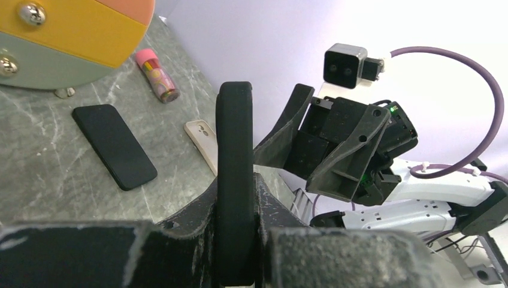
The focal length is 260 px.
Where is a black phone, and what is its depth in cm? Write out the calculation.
Pixel: (97, 118)
Endpoints: (89, 106), (142, 184)
Size in pixels = sqrt((142 - 89)**2 + (184 - 106)**2) = 94 px
Physical size ~ 14.8 cm
Depth = focal length * physical size / size in pixels = 260 * 14.8 / 94 = 40.9 cm
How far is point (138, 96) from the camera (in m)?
0.512
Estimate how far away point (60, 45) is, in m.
0.298
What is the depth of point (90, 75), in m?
0.351
